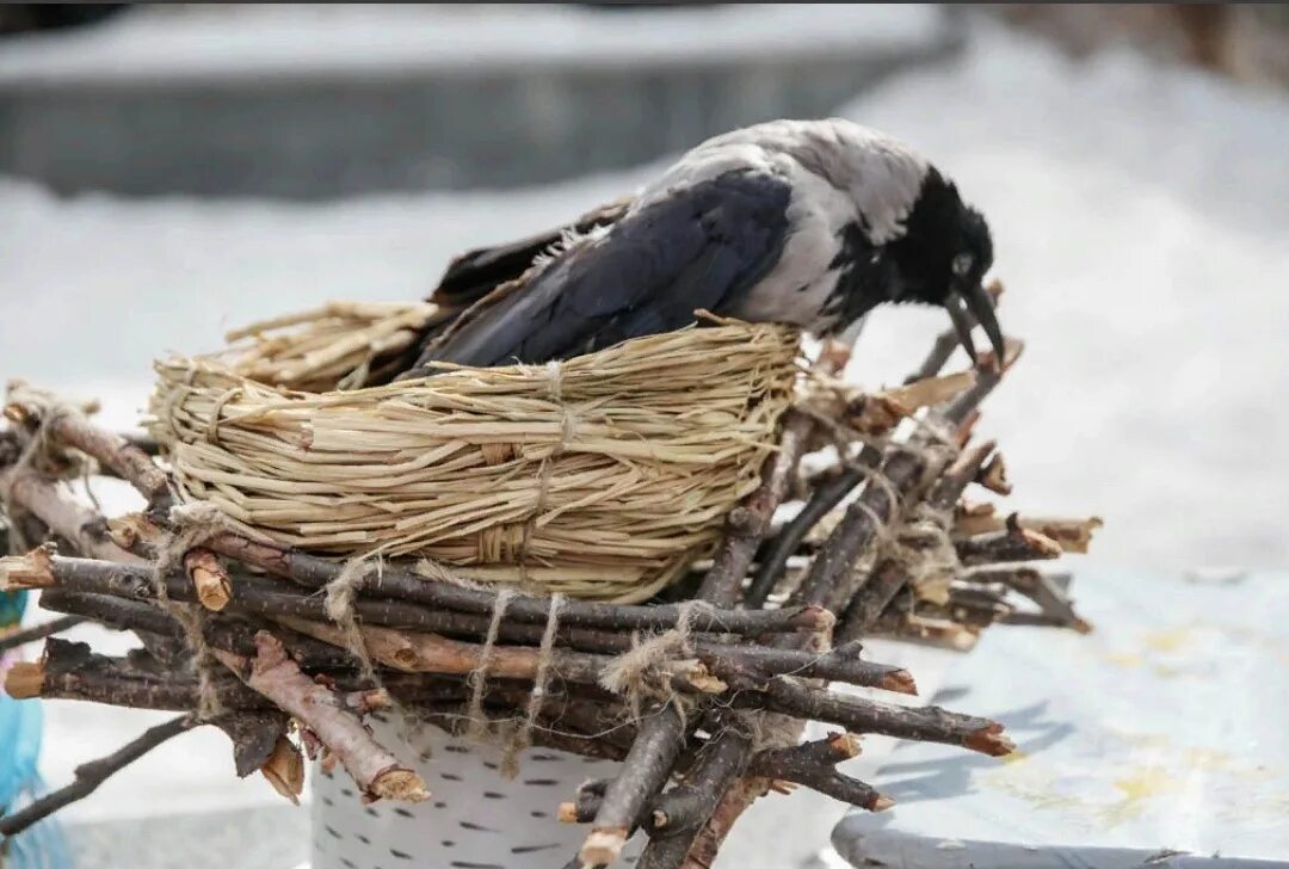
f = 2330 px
1. Depth of the woven straw nest at pixel (479, 448) from the viewer in inches?
48.1
2. Quick one: depth of the surface at (197, 579) in inches?
45.3
3. Could you estimate how far the wooden stick at pixel (516, 606) is from the camera in inches?
46.6
4. When you look at this picture and think about how far things are from the camera, which would you say is nearer, the crow at pixel (729, 253) or the surface at (814, 633)?
surface at (814, 633)
5. Distance of the surface at (400, 592) from the lens in inches?
46.9
6. Based on this photo, what's the distance between the crow at pixel (729, 253) and the wooden stick at pixel (516, 606) in inches?
11.3
7. how far away is the surface at (741, 179) from the camera in this shot
(Unit: inches)
54.1
8. Measure the straight-line distance from the surface at (814, 633) to the woven straw nest at pixel (479, 448). (Unit: inches)
7.9
